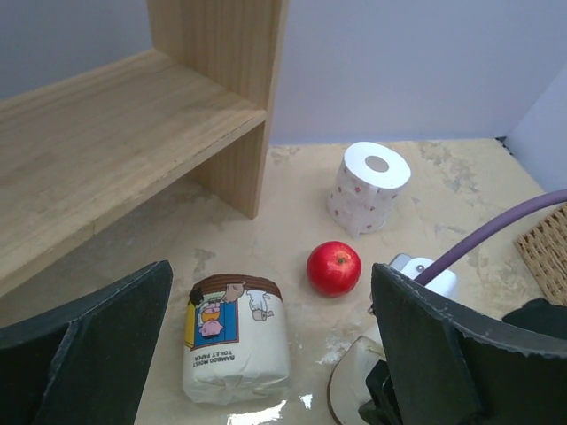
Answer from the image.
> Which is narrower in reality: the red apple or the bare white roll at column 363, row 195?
the red apple
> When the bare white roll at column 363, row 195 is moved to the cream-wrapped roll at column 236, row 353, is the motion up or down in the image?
down
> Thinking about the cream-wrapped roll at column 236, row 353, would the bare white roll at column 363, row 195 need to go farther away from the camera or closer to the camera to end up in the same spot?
closer
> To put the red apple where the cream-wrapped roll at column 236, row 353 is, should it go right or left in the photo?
left
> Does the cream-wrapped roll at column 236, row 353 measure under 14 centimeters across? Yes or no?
yes
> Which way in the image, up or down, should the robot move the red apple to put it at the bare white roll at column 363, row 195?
up
